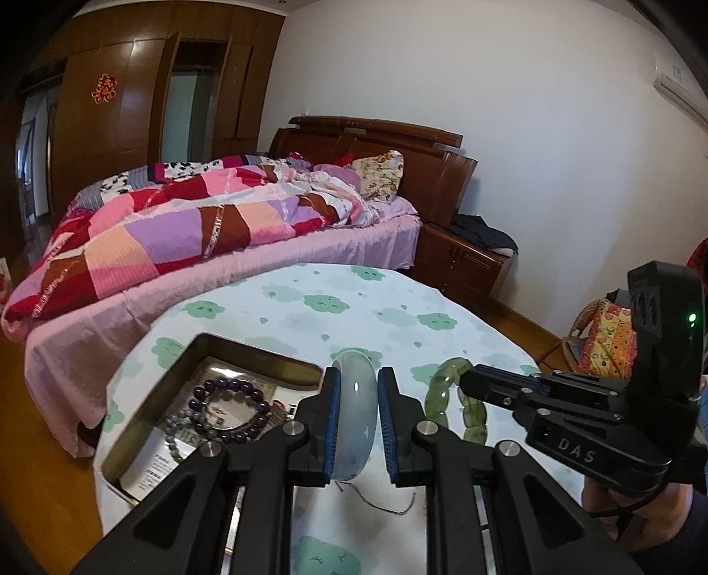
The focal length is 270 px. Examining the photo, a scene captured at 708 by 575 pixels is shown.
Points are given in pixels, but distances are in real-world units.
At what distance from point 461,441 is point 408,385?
26.2 cm

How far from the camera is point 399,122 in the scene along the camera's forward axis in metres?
1.737

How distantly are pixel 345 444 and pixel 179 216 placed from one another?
2.962 ft

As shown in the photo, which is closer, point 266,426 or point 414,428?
point 414,428

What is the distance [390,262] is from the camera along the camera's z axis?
58.12 inches

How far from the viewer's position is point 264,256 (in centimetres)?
89.4

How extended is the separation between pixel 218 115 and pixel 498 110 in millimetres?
2818

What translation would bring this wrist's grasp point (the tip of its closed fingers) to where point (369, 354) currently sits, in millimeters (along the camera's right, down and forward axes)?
(16, 32, 228)

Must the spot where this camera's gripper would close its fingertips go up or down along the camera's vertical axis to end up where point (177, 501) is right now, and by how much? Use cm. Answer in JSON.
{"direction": "down", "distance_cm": 1.7}

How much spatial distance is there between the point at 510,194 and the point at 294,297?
1.642 meters

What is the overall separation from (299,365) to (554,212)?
1.757 meters

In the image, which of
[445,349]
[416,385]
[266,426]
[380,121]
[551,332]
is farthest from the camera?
[380,121]

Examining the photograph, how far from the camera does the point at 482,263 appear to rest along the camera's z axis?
4.468ft

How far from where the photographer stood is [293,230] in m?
1.023

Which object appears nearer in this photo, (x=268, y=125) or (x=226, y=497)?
(x=226, y=497)

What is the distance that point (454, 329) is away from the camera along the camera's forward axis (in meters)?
0.435

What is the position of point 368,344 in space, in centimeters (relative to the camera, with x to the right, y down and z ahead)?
(1.6, 5.4, 37.5)

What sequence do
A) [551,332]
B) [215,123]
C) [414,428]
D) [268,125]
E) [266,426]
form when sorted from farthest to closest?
[268,125], [215,123], [551,332], [266,426], [414,428]

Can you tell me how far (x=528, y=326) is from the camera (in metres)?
1.623

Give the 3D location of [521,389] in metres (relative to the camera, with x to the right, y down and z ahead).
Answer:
(0.095, 0.049, 0.132)

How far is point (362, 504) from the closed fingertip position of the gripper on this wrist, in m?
0.154

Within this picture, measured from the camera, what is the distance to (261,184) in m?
1.203

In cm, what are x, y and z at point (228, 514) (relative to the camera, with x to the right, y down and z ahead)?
(-3.6, 5.8, 5.3)

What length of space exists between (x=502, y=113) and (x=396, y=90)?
866mm

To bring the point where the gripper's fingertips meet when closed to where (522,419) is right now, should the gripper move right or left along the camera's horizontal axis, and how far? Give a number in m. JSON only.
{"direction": "right", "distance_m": 0.084}

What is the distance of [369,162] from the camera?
1646 mm
